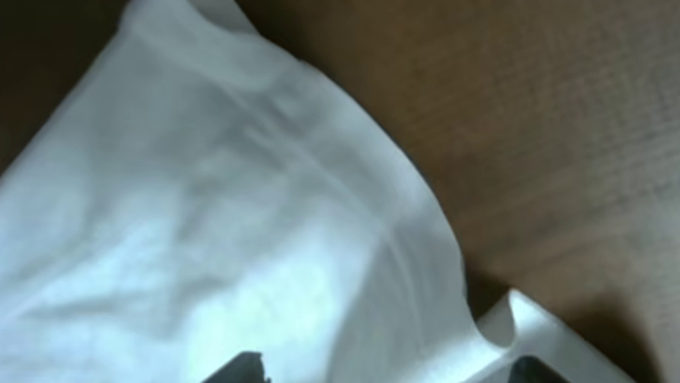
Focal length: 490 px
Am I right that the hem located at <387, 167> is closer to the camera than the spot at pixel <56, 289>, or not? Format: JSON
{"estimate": true}
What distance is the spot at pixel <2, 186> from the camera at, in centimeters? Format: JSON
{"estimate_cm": 16.7}
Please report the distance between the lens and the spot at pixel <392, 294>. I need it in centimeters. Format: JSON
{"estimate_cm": 14.5}
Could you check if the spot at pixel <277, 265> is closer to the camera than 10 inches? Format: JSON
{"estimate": true}
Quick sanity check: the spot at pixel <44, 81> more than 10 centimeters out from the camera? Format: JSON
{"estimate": true}
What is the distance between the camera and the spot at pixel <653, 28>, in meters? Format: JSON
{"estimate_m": 0.107}
